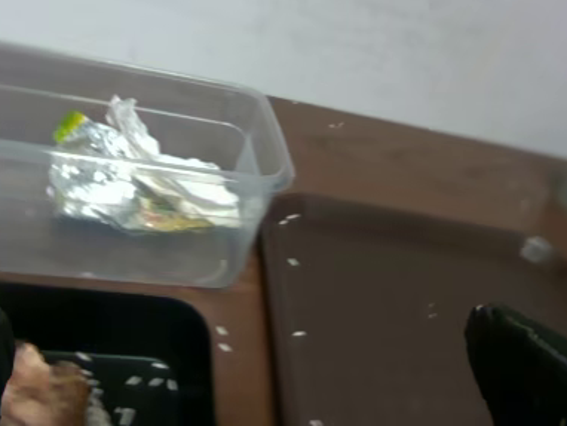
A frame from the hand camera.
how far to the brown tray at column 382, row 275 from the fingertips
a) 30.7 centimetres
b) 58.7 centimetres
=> a)
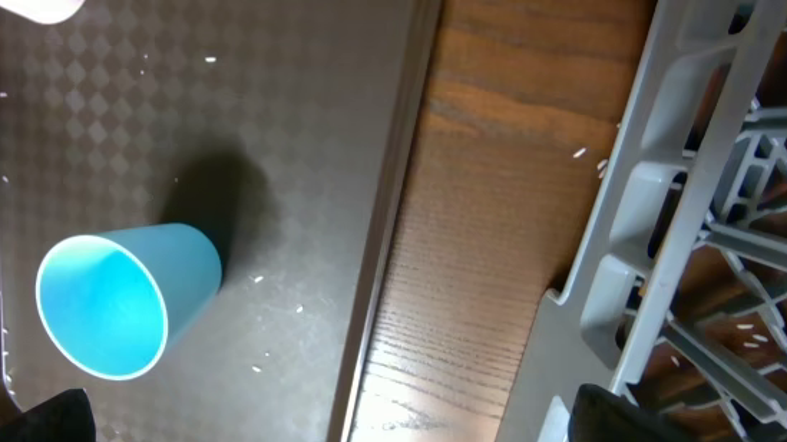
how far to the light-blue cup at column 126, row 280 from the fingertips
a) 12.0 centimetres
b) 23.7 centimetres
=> b)
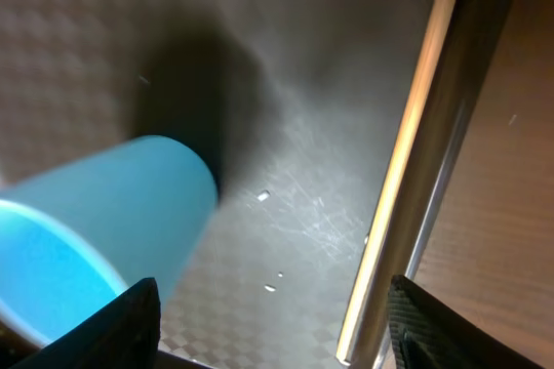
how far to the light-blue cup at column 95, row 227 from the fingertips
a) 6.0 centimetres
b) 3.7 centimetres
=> a)
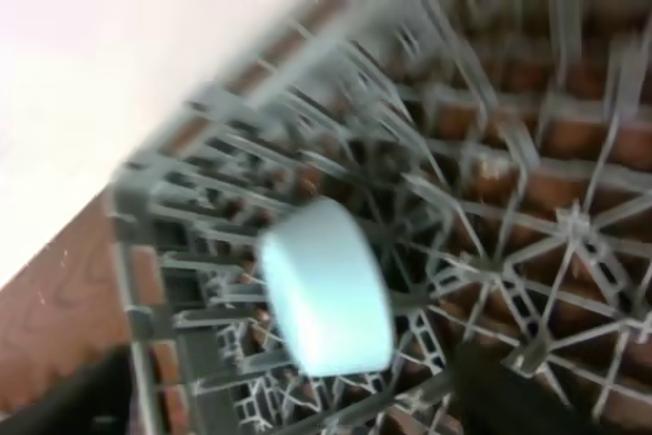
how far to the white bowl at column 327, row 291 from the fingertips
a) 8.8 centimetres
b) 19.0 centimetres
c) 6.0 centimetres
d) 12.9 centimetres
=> d)
